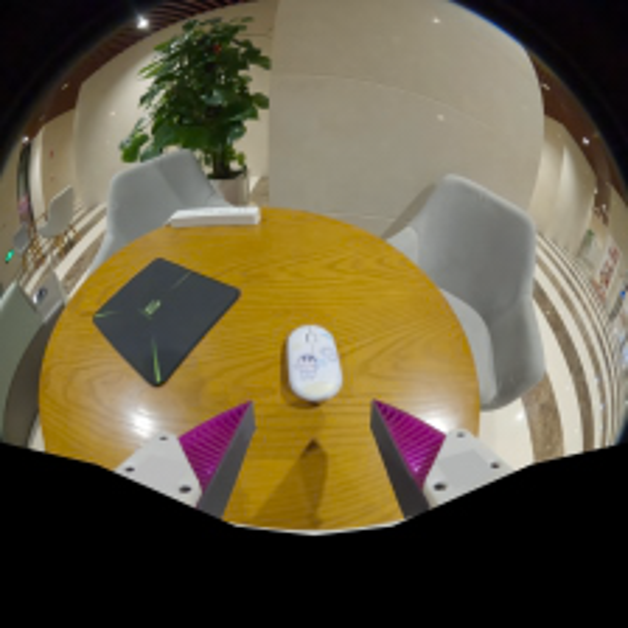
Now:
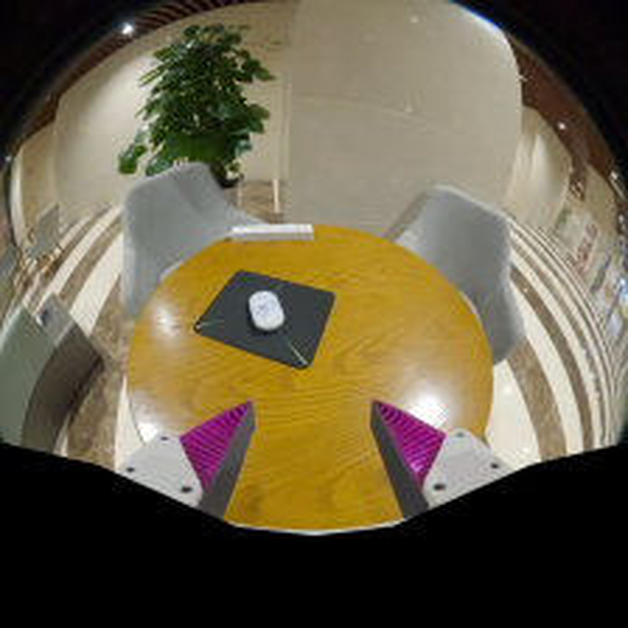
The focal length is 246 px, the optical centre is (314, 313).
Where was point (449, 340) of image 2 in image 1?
[407, 383]
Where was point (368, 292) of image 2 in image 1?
[293, 293]
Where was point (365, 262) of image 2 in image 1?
[312, 252]
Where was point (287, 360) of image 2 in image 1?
[144, 370]
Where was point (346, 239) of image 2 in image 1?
[300, 225]
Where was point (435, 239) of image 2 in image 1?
[444, 240]
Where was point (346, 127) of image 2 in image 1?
[334, 105]
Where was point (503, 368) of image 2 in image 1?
[514, 401]
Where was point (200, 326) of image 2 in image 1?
[98, 316]
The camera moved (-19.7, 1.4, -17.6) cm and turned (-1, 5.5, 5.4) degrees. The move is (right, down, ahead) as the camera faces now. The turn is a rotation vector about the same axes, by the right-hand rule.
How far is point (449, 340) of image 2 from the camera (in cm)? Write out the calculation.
Match in image 1: (407, 383)
Lens distortion: too large to triangulate
Estimated depth ≈ 47.5 cm
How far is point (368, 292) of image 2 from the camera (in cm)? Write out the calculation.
Match in image 1: (293, 293)
Lens distortion: small
Without the rotation = (293, 293) rotated by (1, -5.5, -5.4) degrees = (267, 292)
Disparity in x = 267 − 368 = -101 px
Pixels from centre = 267 − 314 = -47 px
Depth = (focal length × move right − pixels from centre × move ahead) ÷ disparity = (246 × (-19.7) − (-47) × (-17.6)) ÷ (-101) = (-4846.2 − 827.2) ÷ (-101) = -5673.4 ÷ (-101) = 56.2 cm
